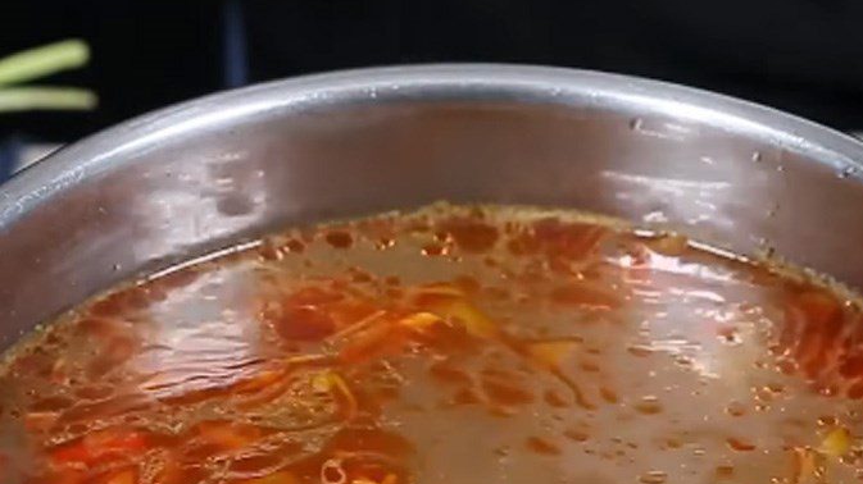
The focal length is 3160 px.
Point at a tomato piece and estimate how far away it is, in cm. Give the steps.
Location: (101, 447)
Edge pixels: (50, 456), (149, 438)
Apparent span = √((149 − 50)² + (456 − 438)²) = 101 px
True span ≈ 3.0 cm
Depth = focal length × true span ÷ apparent span = 3160 × 3.0 ÷ 101 = 93.9 cm
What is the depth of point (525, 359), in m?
0.989
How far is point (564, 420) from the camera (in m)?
0.958
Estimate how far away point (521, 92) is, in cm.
100.7
